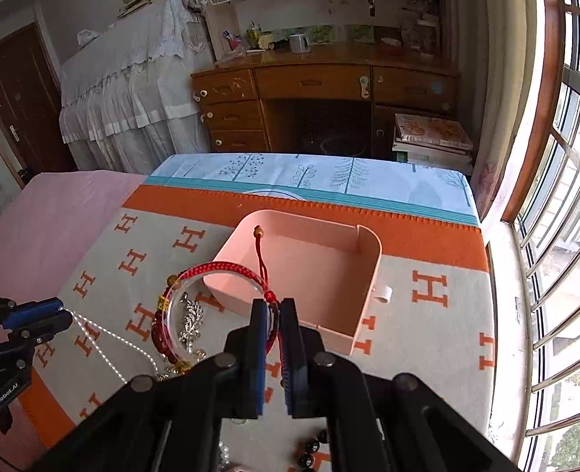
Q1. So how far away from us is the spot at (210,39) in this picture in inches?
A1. It's about 45.7 in away.

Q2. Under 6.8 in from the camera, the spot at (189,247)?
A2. nope

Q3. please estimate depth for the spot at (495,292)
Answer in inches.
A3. Somewhere near 23.9 in.

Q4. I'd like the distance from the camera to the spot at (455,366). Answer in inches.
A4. Looks like 8.6 in.

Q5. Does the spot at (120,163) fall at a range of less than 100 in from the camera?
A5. yep

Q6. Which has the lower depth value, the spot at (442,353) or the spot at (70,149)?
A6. It's the spot at (442,353).

